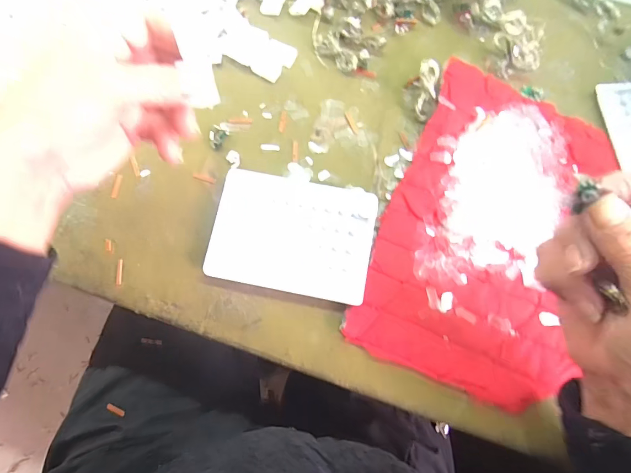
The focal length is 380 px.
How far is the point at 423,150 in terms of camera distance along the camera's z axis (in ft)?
1.129

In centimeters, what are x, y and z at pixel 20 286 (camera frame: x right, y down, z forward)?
(-16.6, 2.8, 20.4)

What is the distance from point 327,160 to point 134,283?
19.8 cm

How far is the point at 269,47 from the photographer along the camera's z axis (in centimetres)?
37.1

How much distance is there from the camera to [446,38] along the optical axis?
1.275 feet

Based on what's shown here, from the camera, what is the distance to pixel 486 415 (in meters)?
0.295

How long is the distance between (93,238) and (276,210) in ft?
0.519

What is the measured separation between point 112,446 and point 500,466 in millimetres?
513

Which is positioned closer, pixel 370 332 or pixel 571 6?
pixel 370 332

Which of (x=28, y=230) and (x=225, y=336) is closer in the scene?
(x=28, y=230)

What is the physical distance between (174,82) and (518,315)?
1.008 ft

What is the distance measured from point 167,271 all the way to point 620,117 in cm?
44.3

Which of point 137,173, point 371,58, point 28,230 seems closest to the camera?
point 28,230

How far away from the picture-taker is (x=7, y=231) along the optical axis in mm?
190

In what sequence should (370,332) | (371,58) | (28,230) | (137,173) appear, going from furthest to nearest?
(371,58), (137,173), (370,332), (28,230)

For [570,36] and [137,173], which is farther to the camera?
[570,36]

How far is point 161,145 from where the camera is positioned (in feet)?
0.753

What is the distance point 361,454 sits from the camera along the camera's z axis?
0.742ft

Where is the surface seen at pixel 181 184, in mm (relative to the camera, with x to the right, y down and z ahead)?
(-121, -47, 335)

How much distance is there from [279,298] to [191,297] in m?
0.073

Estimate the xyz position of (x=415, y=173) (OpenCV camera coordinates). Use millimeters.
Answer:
(88, -56, 339)

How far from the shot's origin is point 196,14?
1.204 ft

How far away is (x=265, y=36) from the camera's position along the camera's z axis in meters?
0.373
